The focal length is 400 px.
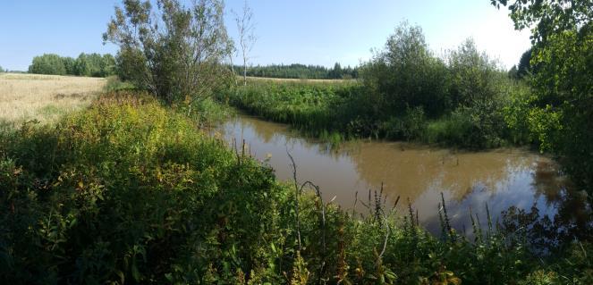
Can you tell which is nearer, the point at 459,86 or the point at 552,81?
the point at 552,81

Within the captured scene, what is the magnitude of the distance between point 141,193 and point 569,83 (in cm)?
718

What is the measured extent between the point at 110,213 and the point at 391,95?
1755 cm

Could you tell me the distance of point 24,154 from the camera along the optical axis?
17.7ft

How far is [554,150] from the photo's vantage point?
309 inches

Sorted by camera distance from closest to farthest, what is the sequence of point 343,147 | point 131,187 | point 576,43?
point 131,187
point 576,43
point 343,147

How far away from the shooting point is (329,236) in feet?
12.3

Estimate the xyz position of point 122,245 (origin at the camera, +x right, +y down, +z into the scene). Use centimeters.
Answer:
(-147, 87, 333)

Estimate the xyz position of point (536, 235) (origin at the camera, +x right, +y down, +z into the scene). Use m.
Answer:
(3.89, 1.51, 6.41)

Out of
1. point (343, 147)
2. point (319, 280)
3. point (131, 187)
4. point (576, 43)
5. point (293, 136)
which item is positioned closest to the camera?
point (319, 280)

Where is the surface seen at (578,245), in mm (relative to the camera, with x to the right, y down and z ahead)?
(3426, 1251, 4805)

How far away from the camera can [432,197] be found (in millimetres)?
9141

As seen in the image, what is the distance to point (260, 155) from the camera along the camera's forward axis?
1341cm

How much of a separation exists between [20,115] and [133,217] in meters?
9.11

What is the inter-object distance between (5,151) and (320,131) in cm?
1299

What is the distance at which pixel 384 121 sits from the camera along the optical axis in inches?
699

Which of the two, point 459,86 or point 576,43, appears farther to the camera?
point 459,86

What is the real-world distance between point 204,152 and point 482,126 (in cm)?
1195

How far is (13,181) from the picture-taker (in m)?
3.96

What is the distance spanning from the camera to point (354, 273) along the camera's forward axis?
11.4ft

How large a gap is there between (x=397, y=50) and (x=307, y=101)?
7.08 m

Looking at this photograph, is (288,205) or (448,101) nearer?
(288,205)

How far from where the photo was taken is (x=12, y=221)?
3154 mm
